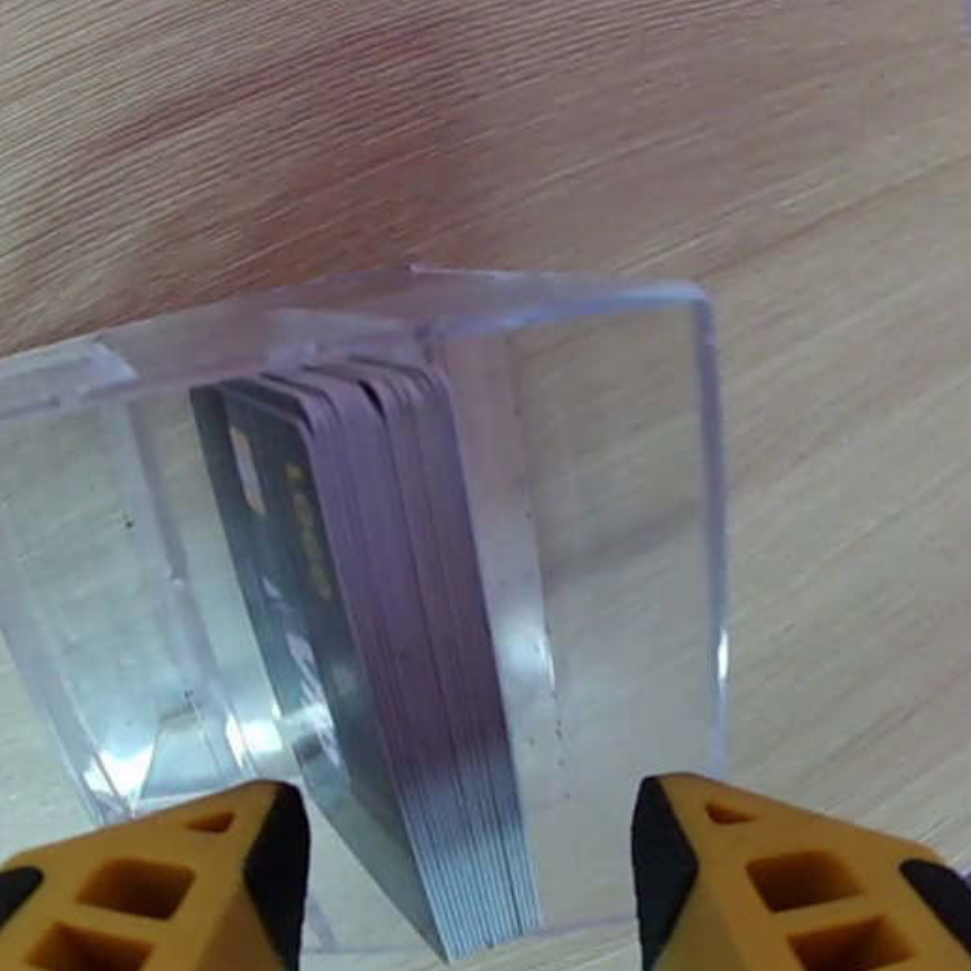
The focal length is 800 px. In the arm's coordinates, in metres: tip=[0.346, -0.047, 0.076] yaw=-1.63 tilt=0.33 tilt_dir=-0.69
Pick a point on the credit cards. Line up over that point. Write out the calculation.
Credit cards: at (379, 625)
Spot straight below the gripper: (477, 811)
Gap right in the image ≈ -0.011 m
Gap up in the image ≈ 0.027 m
Image right, in the arm's axes = (cos(yaw), sin(yaw)) = (cos(-1.63), sin(-1.63)) = (-0.059, -0.998)
Image up, in the arm's axes = (-sin(yaw), cos(yaw)) = (0.998, -0.059)
Move = gap right * image right + gap up * image up = -0.011 * (-0.059, -0.998) + 0.027 * (0.998, -0.059) = (0.028, 0.009) m
Target = tip + move = (0.346, -0.047) + (0.028, 0.009) = (0.374, -0.038) m
Distance to move = sqrt(0.028^2 + 0.009^2) = 0.029 m
Already lined up (within 0.02 m)? 0.029 >= 0.02, so no
